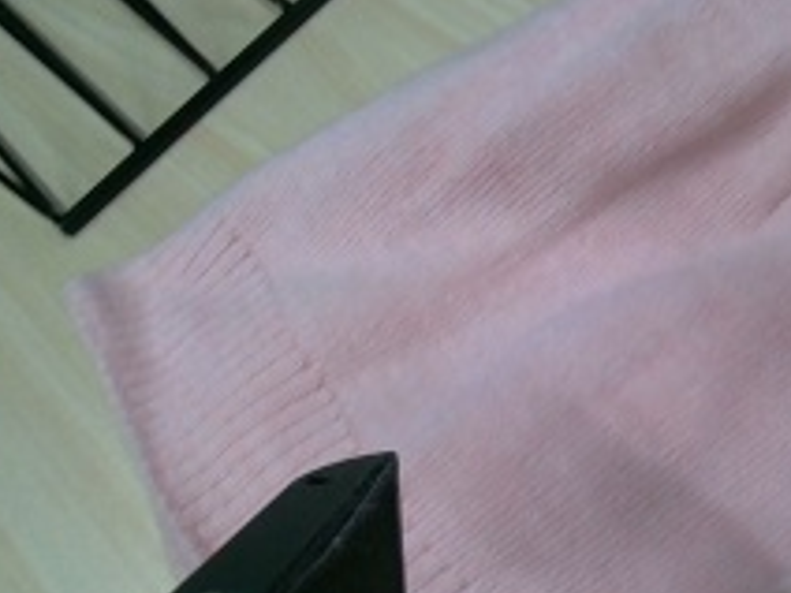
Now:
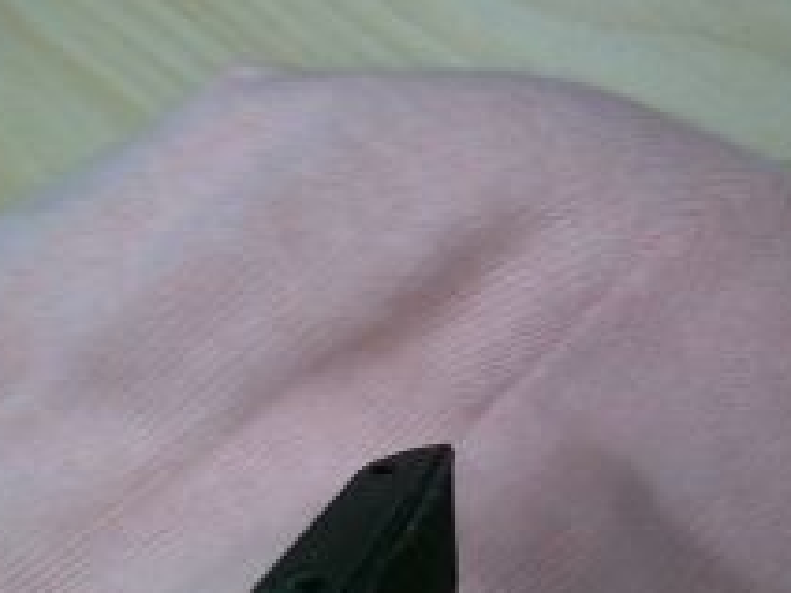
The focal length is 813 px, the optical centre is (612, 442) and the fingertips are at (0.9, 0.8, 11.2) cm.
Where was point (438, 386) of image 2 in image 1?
[743, 188]
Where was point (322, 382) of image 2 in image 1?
[655, 185]
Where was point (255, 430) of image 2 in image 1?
[593, 226]
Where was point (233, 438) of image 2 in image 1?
[575, 231]
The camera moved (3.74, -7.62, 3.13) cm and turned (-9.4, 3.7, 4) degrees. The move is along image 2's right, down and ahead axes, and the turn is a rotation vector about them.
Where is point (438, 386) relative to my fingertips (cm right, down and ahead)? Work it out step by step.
Match in image 1: (743, 188)
Lens distortion: small
With the camera's turn undone = (743, 188) rotated by (9.4, -3.7, -4) degrees = (673, 28)
Shift in y = 28 − 386 = -358 px
Pixels from centre = 28 − 442 = -414 px
Depth = (focal length × move down − pixels from centre × move ahead) ÷ shift = (813 × (-7.62) − (-414) × 3.13) ÷ (-358) = (-6195.06 − (-1295.82)) ÷ (-358) = -4899.24 ÷ (-358) = 13.7 cm
Right of the camera = (x − centre x) × depth ÷ focal length = (438 − 612) × 13.7 ÷ 813 = -2.9 cm
Down from the camera = (y − centre y) × depth ÷ focal length = (386 − 442) × 13.7 ÷ 813 = -0.9 cm
From the fingertips = (right, down, depth) − fingertips = (-2.9, -0.9, 13.7) − (0.9, 0.8, 11.2) = (-3.8, -1.7, 2.5) cm
Would closing now pinch that exact spot? no
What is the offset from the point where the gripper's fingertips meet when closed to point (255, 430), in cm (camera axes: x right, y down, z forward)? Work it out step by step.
Match in image 1: (593, 226)
Lens distortion: small
With the camera's turn undone = (593, 226) rotated by (9.4, -3.7, -4) degrees = (517, 78)
Shift in y = 78 − 430 = -352 px
Pixels from centre = 78 − 442 = -364 px
Depth = (focal length × move down − pixels from centre × move ahead) ÷ shift = (813 × (-7.62) − (-364) × 3.13) ÷ (-352) = (-6195.06 − (-1139.32)) ÷ (-352) = -5055.74 ÷ (-352) = 14.4 cm
Right of the camera = (x − centre x) × depth ÷ focal length = (255 − 612) × 14.4 ÷ 813 = -6.3 cm
Down from the camera = (y − centre y) × depth ÷ focal length = (430 − 442) × 14.4 ÷ 813 = -0.2 cm
From the fingertips = (right, down, depth) − fingertips = (-6.3, -0.2, 14.4) − (0.9, 0.8, 11.2) = (-7.2, -1.0, 3.2) cm
Would closing now pinch that exact spot? no
